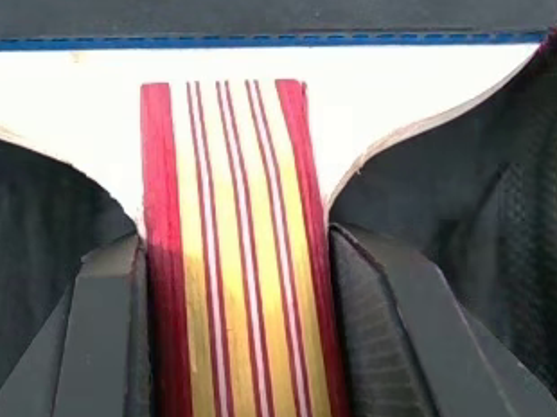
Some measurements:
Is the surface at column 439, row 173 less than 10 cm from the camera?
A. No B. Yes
A
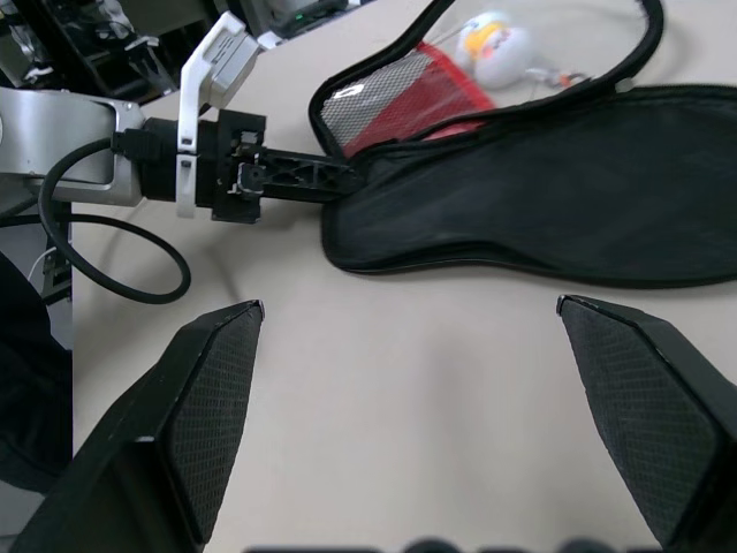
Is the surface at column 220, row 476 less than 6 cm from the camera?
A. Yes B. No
B
